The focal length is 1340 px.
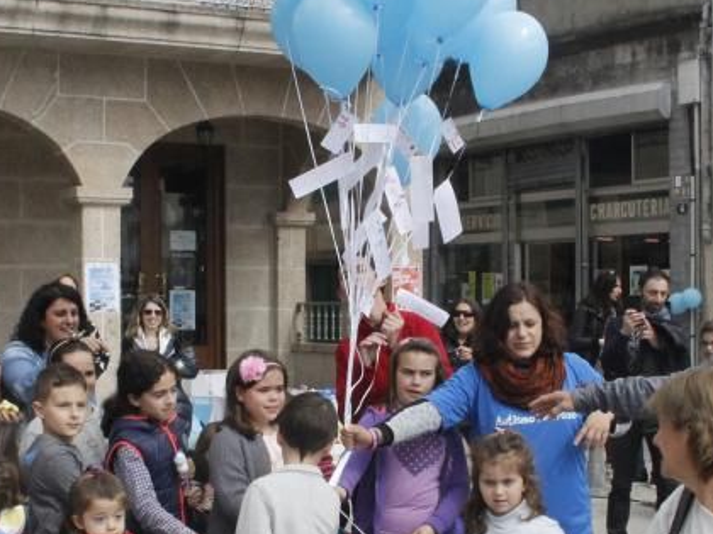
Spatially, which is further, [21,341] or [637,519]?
[637,519]

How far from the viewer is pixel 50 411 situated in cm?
472

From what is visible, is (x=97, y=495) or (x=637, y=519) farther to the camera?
(x=637, y=519)

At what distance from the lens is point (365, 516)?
520 centimetres

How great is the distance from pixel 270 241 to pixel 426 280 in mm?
4636

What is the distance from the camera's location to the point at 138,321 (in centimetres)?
1027

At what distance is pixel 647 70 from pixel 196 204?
541cm

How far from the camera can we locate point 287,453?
4306 millimetres

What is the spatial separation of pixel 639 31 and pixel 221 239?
540 cm

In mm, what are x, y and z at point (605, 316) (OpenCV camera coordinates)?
(2123, 426, 11505)

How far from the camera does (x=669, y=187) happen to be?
50.8ft

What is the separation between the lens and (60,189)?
14.2 m

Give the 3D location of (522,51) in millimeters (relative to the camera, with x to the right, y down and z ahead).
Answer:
(951, -1238, 7839)

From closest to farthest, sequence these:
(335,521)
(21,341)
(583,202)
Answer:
(335,521)
(21,341)
(583,202)

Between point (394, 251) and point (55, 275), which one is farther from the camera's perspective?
point (55, 275)

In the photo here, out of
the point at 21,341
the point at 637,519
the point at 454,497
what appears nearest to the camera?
the point at 454,497

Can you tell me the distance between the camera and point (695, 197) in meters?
15.0

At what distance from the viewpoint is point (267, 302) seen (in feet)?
49.8

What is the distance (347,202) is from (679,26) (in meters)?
9.32

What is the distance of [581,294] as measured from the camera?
55.0ft

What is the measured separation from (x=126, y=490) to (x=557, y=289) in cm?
1304

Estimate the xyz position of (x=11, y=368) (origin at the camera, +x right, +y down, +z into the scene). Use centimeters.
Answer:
(-158, 47, 605)

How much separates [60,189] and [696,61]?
23.2 ft
